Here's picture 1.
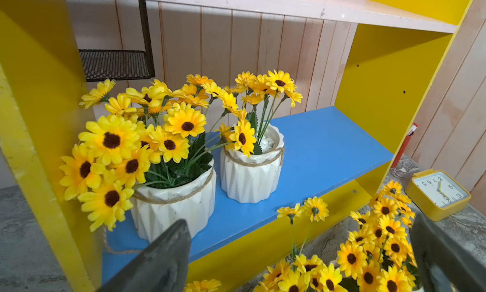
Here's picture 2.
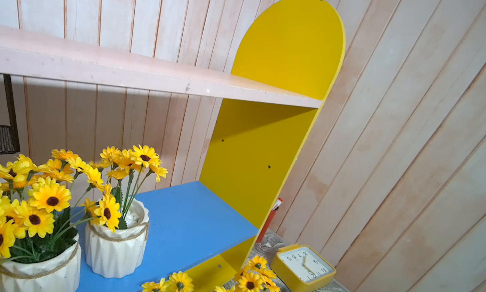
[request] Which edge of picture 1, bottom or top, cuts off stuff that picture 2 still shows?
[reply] top
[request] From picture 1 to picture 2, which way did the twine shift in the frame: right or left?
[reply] left
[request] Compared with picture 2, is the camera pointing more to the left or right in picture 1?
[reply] left
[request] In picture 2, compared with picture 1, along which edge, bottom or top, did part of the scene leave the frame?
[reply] bottom
